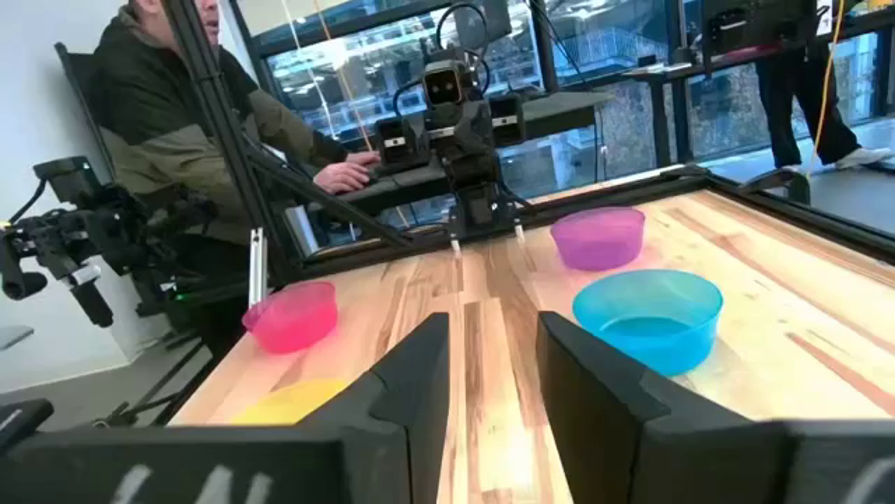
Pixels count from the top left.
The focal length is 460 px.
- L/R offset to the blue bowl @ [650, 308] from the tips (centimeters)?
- Right by 17.5 cm.
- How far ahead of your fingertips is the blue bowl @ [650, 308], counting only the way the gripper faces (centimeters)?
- 29.2 cm.
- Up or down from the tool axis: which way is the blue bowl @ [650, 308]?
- Down.
